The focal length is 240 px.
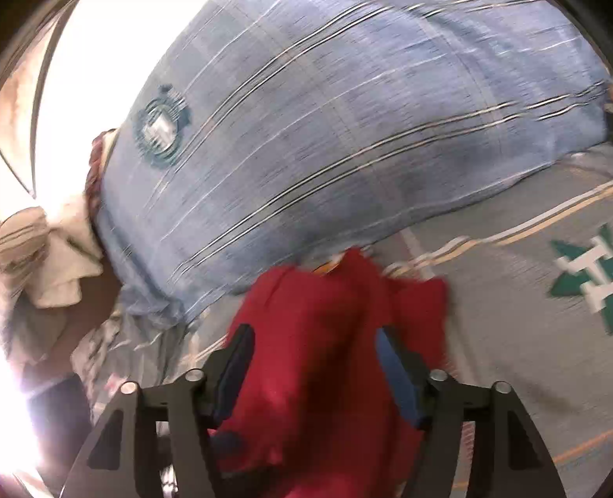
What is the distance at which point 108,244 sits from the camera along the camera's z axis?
0.532m

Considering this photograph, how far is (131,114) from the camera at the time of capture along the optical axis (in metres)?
0.313

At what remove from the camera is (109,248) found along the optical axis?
1.772 feet

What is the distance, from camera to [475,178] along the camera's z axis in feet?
0.682

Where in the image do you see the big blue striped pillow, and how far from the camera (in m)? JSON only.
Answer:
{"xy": [327, 134], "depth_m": 0.246}

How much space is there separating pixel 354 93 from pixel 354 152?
6.7 cm

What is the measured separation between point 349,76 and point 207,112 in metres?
0.197

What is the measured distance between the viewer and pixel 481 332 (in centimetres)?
12.7

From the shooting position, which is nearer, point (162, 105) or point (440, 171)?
point (440, 171)

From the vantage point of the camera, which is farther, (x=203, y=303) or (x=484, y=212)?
(x=203, y=303)

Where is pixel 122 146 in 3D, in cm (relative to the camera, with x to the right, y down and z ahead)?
(-37.6, -21.7, 35.6)

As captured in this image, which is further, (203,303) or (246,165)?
(203,303)

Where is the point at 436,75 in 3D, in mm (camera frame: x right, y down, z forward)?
(124, -173, 165)

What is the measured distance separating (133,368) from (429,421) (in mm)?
662

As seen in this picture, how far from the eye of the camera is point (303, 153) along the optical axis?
0.872ft

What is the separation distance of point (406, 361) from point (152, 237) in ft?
1.738

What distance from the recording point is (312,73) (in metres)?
0.215

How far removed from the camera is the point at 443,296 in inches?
6.42

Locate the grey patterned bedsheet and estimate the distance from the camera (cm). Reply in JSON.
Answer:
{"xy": [503, 317], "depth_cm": 12.1}
